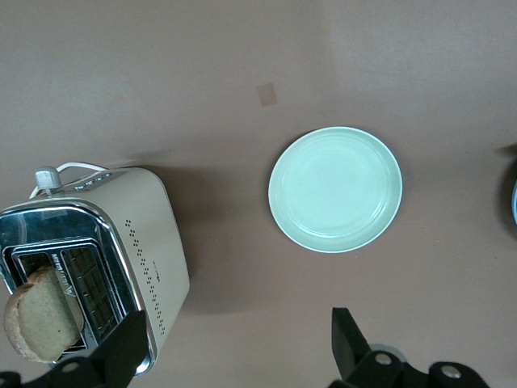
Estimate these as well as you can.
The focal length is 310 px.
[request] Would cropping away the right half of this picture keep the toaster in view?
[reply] Yes.
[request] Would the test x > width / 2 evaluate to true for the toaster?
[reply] No.
